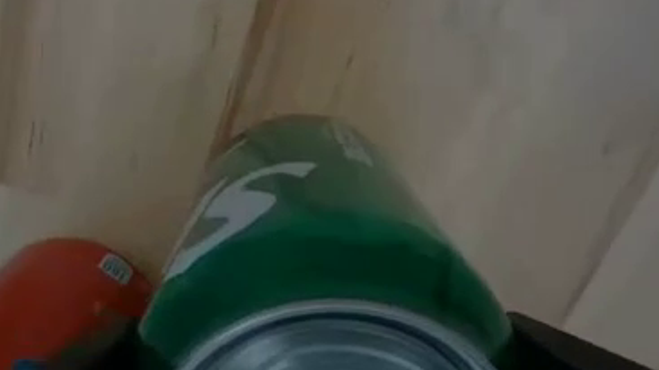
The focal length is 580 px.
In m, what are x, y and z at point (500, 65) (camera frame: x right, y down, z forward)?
(0.052, -0.036, 0.192)

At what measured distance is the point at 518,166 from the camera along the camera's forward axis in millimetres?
202

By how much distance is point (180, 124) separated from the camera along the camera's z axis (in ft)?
0.612

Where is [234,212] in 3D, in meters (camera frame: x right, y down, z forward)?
(-0.016, 0.005, 0.098)

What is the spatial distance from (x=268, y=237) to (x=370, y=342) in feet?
0.067

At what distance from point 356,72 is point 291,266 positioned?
117mm

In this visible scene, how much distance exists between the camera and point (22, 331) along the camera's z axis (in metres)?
0.131

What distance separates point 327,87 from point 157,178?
0.207 feet

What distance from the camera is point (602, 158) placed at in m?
0.204

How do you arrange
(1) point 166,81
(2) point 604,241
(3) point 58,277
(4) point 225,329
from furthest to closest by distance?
(2) point 604,241, (1) point 166,81, (3) point 58,277, (4) point 225,329

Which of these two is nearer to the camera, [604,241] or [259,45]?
[259,45]

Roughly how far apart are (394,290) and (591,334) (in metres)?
0.170

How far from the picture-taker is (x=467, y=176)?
0.659 feet

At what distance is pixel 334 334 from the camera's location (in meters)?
0.078

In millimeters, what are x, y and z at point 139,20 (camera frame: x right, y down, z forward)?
(-59, -50, 177)

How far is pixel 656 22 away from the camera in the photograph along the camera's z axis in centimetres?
19.4

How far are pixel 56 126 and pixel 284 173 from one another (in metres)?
0.108

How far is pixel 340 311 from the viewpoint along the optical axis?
0.076 metres

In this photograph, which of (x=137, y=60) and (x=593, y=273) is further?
(x=593, y=273)

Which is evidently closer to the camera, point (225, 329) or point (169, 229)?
point (225, 329)

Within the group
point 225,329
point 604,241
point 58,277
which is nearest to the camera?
point 225,329

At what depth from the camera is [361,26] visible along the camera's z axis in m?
0.185
